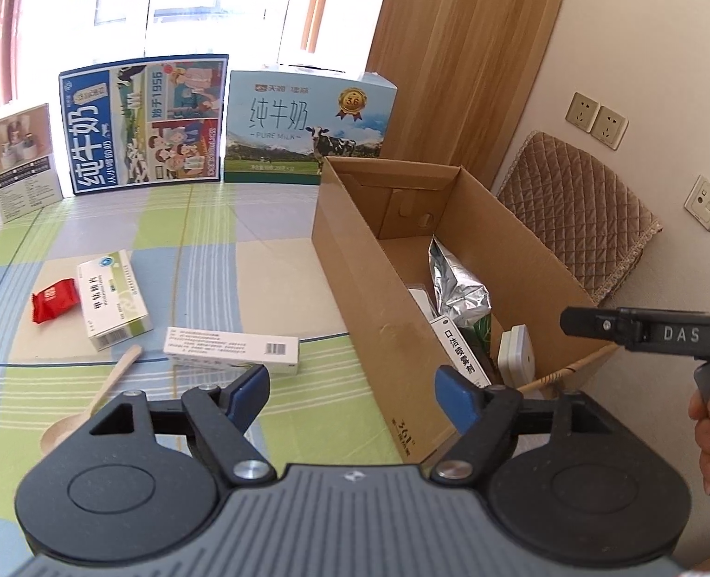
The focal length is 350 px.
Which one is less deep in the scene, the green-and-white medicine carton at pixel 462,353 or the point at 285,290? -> The nearer one is the green-and-white medicine carton at pixel 462,353.
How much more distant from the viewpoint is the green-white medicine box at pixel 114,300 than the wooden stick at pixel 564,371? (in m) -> I'd say 0.081 m.
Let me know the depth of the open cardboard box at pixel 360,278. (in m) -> Around 0.325 m.
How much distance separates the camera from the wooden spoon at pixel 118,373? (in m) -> Looks like 0.269 m.
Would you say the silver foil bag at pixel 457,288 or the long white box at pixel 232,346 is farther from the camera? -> The silver foil bag is farther.
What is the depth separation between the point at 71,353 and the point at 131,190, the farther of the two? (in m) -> My estimate is 0.214 m.
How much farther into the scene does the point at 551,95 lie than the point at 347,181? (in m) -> Approximately 0.277 m.
